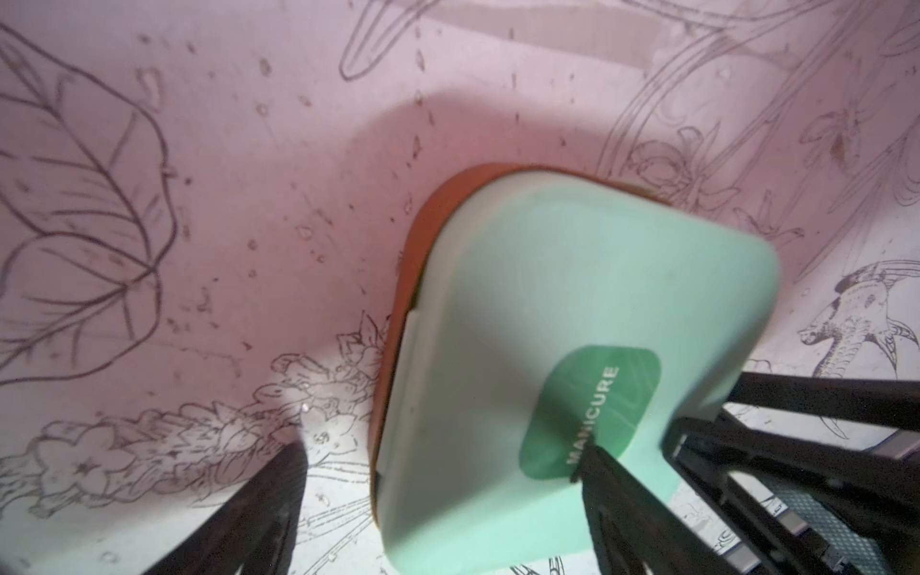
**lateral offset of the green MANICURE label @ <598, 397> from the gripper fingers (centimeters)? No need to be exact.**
right: 4 centimeters

